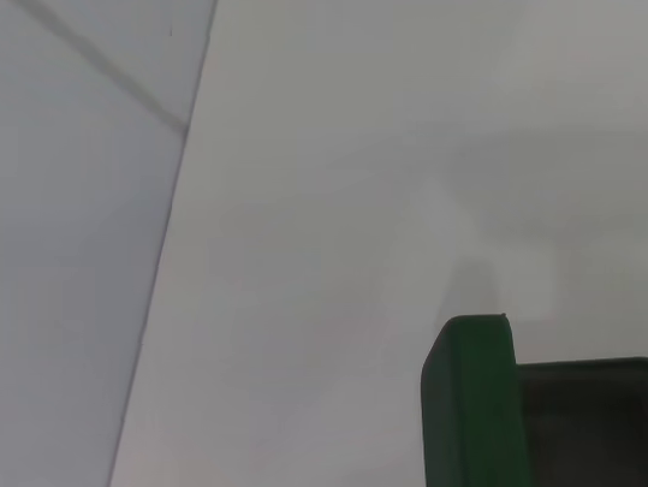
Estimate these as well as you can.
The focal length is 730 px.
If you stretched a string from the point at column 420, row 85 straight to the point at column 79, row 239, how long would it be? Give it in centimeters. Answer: 21.1 centimeters
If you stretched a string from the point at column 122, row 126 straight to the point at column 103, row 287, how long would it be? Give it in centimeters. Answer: 9.4 centimeters
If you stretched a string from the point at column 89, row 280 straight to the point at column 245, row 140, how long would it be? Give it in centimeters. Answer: 13.7 centimeters
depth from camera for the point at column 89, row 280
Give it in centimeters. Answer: 40.3 centimeters
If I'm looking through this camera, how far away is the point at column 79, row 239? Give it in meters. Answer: 0.397 meters
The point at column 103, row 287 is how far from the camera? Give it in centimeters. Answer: 41.1 centimeters
